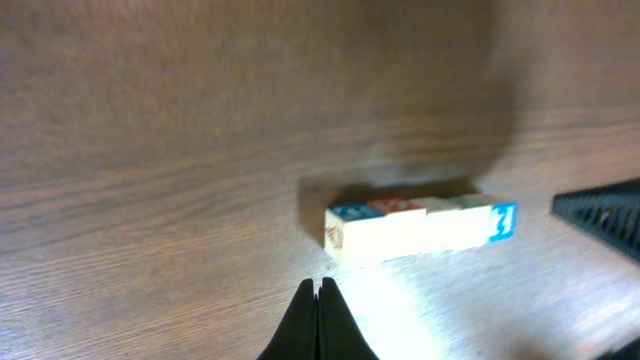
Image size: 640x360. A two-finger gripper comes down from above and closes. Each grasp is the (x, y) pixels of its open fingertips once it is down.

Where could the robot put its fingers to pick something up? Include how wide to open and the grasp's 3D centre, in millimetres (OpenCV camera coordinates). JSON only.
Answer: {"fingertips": [[415, 258], [422, 180]], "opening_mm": 61, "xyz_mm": [74, 30, 244]}

